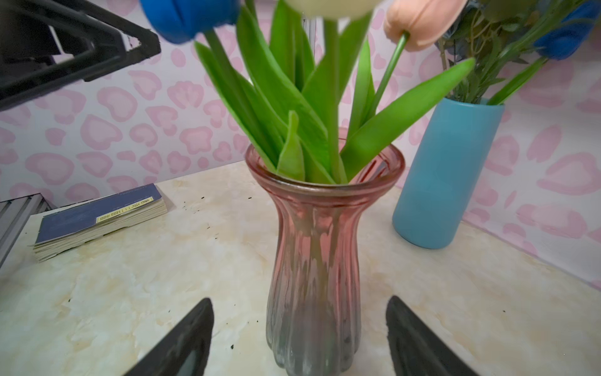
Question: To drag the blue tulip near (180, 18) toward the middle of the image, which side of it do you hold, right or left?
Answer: right

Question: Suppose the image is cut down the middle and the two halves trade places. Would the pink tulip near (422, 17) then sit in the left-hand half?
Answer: yes

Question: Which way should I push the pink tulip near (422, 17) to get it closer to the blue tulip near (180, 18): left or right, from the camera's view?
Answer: left

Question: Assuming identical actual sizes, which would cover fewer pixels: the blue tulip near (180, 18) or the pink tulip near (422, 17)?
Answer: the pink tulip

